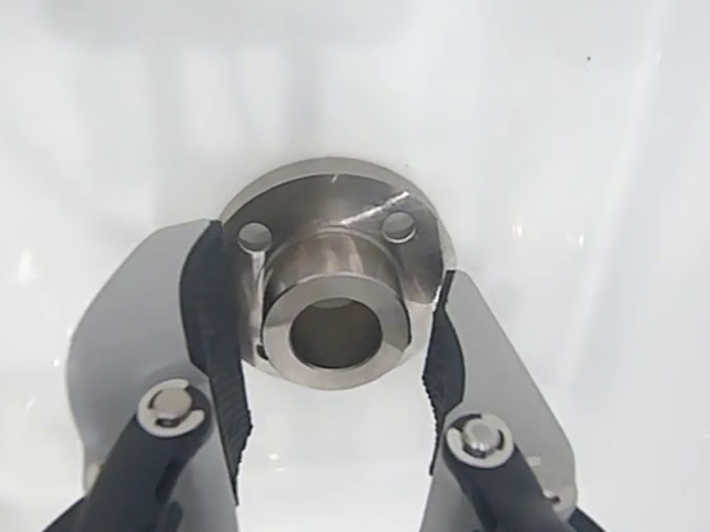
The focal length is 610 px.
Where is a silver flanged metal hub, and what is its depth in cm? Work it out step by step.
Location: (342, 255)
Edges: (325, 159), (359, 384)
Size in pixels = √((359 − 325)² + (384 − 159)²) = 228 px
Real size ≈ 4.9 cm
Distance = focal length × real size / size in pixels = 610 × 4.9 / 228 = 13.1 cm
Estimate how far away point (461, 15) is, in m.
0.113
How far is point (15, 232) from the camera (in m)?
0.131
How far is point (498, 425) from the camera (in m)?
0.090
